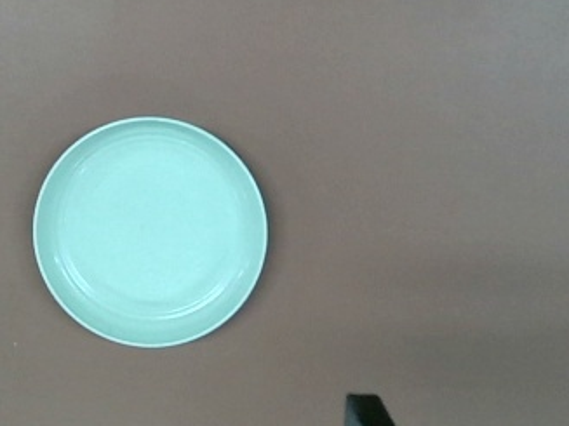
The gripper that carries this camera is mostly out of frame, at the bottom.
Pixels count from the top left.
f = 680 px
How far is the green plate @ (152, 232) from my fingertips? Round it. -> 43cm
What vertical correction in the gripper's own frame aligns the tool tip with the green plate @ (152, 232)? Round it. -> 5cm down
